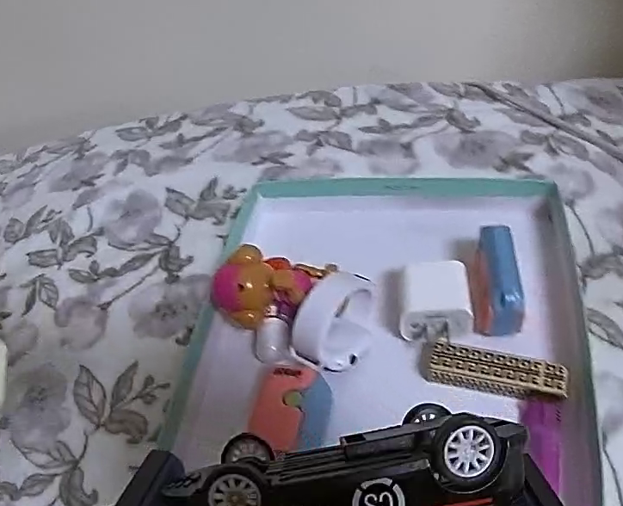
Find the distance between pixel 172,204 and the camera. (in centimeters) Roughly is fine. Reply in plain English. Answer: Estimated at 47 centimetres.
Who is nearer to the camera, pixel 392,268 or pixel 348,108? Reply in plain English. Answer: Pixel 392,268 is in front.
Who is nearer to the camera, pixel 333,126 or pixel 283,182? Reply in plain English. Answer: I'd say pixel 283,182.
